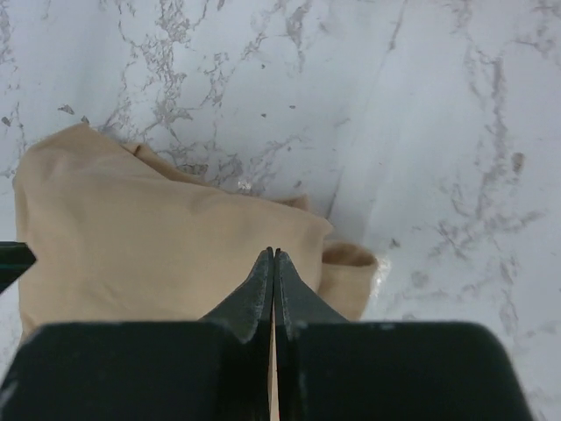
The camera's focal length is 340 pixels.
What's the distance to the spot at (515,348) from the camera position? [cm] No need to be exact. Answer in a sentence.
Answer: The spot at (515,348) has a depth from the camera of 24 centimetres.
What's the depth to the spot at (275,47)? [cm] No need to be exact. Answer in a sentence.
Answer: The spot at (275,47) lies at roughly 26 centimetres from the camera.
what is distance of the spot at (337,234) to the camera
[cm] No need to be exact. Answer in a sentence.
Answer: The z-distance from the camera to the spot at (337,234) is 26 centimetres.
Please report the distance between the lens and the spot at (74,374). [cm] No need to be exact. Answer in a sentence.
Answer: The distance between the lens and the spot at (74,374) is 3 centimetres.
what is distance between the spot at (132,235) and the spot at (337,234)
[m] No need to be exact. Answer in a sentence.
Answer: The vector from the spot at (132,235) to the spot at (337,234) has a length of 0.15 metres.
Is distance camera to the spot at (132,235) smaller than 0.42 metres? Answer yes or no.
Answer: yes
